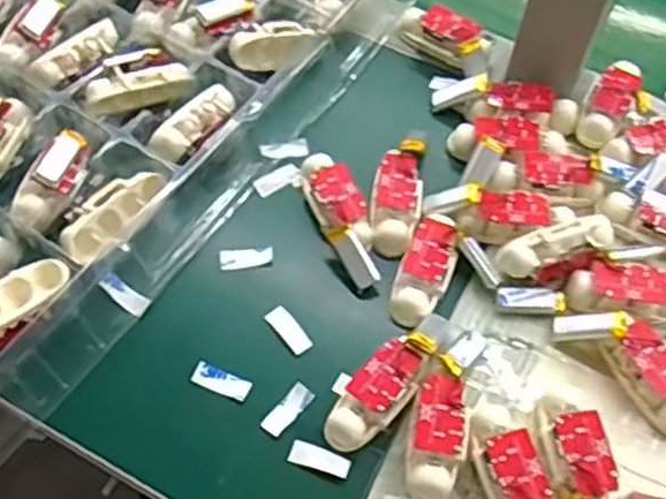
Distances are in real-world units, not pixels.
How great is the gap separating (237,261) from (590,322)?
0.584 feet

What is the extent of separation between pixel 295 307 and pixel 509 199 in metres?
0.125

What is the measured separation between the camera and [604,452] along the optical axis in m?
0.335

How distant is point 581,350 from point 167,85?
0.868 ft

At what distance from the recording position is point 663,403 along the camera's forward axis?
14.11 inches

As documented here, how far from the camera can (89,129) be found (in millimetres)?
419

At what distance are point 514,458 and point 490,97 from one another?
0.687ft

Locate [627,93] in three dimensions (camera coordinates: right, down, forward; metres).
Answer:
(0.166, -0.088, 0.437)

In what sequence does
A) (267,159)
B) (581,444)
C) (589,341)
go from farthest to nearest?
1. (267,159)
2. (589,341)
3. (581,444)

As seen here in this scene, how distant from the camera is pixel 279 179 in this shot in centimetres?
42.7

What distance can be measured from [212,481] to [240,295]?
95mm

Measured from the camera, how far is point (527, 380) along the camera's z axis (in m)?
0.370

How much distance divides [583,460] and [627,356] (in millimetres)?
62

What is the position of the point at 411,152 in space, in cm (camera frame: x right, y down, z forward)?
(4.3, -5.3, 41.7)

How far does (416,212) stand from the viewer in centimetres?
40.9

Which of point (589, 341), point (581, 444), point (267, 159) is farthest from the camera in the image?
point (267, 159)

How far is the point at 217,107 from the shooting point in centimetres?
42.6

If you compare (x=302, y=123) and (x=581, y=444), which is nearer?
(x=581, y=444)

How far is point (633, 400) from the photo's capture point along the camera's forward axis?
0.366 metres

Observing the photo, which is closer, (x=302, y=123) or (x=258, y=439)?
(x=258, y=439)

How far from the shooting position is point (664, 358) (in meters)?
0.358

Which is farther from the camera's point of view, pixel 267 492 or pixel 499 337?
pixel 499 337

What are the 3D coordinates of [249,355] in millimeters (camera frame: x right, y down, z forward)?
(-41, 52, 373)
